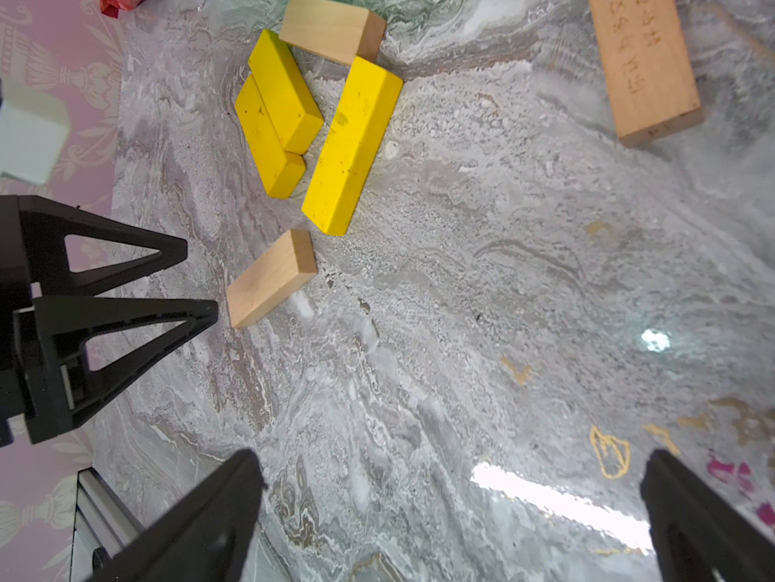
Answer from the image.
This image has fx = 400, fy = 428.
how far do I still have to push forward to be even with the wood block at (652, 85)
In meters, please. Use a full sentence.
Along the gripper's pointing direction, the wood block at (652, 85) lies ahead of the fingertips by 0.07 meters.
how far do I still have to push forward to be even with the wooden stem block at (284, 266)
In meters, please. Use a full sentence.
Along the gripper's pointing direction, the wooden stem block at (284, 266) lies ahead of the fingertips by 0.16 meters.
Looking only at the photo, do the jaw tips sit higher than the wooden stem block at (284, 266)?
No.
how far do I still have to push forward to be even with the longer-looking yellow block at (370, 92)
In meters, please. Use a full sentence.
Along the gripper's pointing direction, the longer-looking yellow block at (370, 92) lies ahead of the fingertips by 0.16 meters.
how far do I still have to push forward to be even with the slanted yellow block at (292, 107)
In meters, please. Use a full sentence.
Along the gripper's pointing direction, the slanted yellow block at (292, 107) lies ahead of the fingertips by 0.20 meters.
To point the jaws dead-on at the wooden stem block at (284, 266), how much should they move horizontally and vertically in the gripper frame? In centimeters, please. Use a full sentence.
The gripper should go 10 centimeters to the left and 3 centimeters down.
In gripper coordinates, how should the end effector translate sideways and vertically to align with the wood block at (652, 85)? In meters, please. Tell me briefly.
Go 0.06 meters to the right and 0.08 meters up.
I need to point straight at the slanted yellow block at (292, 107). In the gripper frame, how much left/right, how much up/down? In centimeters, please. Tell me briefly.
Shift 10 centimeters to the left and 5 centimeters up.
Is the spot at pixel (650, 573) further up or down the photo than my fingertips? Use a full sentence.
In the photo, the spot at pixel (650, 573) appears further down.
